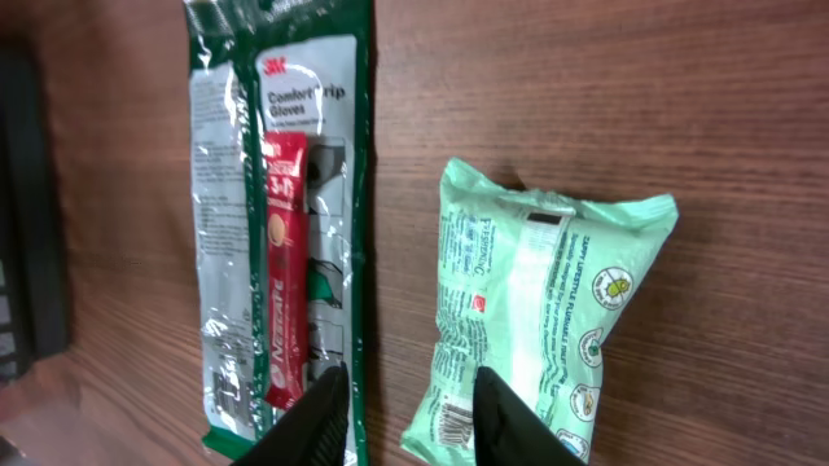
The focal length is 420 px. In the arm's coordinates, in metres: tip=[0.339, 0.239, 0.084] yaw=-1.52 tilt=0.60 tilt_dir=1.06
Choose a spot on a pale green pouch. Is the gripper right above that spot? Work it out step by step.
Pale green pouch: at (548, 254)
Spot straight below the gripper: (497, 314)
Gap right in the image ≈ 0.016 m
Gap up in the image ≈ 0.023 m
Image right, in the arm's axes = (cos(yaw), sin(yaw)) = (cos(-1.52), sin(-1.52)) = (0.051, -0.999)
Image up, in the arm's axes = (-sin(yaw), cos(yaw)) = (0.999, 0.051)
Move = gap right * image right + gap up * image up = 0.016 * (0.051, -0.999) + 0.023 * (0.999, 0.051) = (0.024, -0.015) m
New position = tip + move = (0.339, 0.239) + (0.024, -0.015) = (0.363, 0.224) m
Length of the move = sqrt(0.024^2 + (-0.015)^2) = 0.028 m
Lined up (within 0.02 m)? 0.028 >= 0.02, so no
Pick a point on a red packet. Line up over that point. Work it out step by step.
Red packet: at (286, 144)
Spot straight below the gripper: (497, 314)
Gap right in the image ≈ -0.117 m
Gap up in the image ≈ 0.064 m
Image right, in the arm's axes = (cos(yaw), sin(yaw)) = (cos(-1.52), sin(-1.52)) = (0.051, -0.999)
Image up, in the arm's axes = (-sin(yaw), cos(yaw)) = (0.999, 0.051)
Move = gap right * image right + gap up * image up = -0.117 * (0.051, -0.999) + 0.064 * (0.999, 0.051) = (0.058, 0.120) m
New position = tip + move = (0.339, 0.239) + (0.058, 0.120) = (0.397, 0.359) m
Length of the move = sqrt(0.058^2 + 0.120^2) = 0.133 m
Lined up before moving (within 0.02 m)? 0.133 >= 0.02, so no
